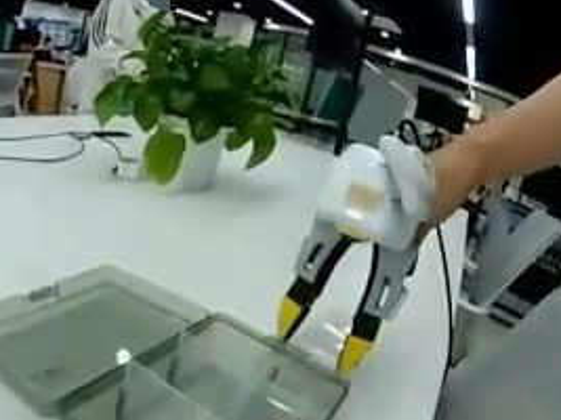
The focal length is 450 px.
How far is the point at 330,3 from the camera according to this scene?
207.1cm

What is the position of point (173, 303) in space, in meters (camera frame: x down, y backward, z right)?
(0.075, -0.342, -0.086)

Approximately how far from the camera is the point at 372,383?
37.7 cm

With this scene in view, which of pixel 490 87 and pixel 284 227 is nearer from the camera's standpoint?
pixel 284 227

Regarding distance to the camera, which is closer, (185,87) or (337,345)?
(337,345)

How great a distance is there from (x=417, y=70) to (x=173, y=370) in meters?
6.080

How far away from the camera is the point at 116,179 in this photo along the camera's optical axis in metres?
0.731

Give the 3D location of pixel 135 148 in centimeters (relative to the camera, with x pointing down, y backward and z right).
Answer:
(-15.2, -99.1, -33.2)

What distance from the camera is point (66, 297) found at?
31.6 cm

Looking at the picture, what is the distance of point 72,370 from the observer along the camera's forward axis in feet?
0.777

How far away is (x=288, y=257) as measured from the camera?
0.607 meters

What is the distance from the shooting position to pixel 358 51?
83.24 inches

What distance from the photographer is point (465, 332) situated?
1.225 meters

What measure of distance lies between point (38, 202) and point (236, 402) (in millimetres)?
418

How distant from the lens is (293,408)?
301mm

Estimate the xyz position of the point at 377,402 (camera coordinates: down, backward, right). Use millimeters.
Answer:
(160, -351, 89)

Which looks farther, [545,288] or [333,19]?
[545,288]

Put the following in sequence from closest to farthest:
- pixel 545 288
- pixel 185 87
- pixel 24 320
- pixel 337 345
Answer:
pixel 24 320
pixel 337 345
pixel 185 87
pixel 545 288

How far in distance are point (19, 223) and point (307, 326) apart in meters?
0.356

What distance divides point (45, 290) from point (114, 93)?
46.6 cm

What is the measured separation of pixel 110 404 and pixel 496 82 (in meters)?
6.619

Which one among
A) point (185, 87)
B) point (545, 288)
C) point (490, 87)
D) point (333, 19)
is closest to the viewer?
point (185, 87)

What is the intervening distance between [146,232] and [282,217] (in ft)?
0.966
